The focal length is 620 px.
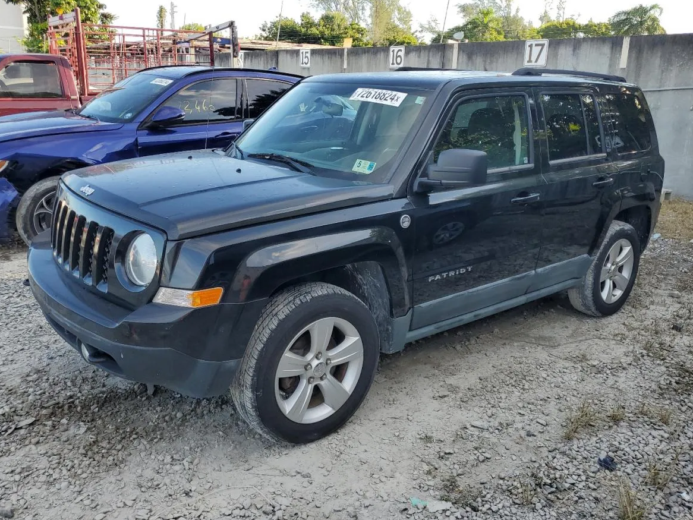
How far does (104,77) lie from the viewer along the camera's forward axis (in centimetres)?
1427

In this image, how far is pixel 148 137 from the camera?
634 cm

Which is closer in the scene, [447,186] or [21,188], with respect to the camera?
[447,186]

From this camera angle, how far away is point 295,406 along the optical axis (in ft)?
10.1

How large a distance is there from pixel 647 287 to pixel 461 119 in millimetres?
3319

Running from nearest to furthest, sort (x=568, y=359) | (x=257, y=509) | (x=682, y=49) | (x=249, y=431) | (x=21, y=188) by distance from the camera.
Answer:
1. (x=257, y=509)
2. (x=249, y=431)
3. (x=568, y=359)
4. (x=21, y=188)
5. (x=682, y=49)

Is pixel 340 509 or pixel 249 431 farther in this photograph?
pixel 249 431

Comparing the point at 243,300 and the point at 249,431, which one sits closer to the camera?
the point at 243,300

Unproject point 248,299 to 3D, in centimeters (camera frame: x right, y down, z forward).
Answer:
(-44, 18, 282)

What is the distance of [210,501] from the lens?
2.80 meters

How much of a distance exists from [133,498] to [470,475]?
5.18 feet

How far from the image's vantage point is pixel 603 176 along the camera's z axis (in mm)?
4549

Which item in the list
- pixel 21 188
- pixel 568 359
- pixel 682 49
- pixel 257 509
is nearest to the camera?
pixel 257 509

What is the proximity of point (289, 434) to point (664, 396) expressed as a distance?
2.42 m

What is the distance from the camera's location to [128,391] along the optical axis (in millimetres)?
3641

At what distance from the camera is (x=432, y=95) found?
11.9 feet

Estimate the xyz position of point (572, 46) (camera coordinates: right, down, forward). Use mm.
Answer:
(4188, -3962, 11406)

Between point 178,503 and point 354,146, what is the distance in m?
2.10

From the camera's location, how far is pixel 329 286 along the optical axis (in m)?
3.16

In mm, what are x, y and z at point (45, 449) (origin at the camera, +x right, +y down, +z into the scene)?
(-1480, 932, 3094)

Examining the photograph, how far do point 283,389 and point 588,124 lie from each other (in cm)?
301

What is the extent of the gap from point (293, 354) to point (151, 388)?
110 cm

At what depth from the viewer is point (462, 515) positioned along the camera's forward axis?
2.77m
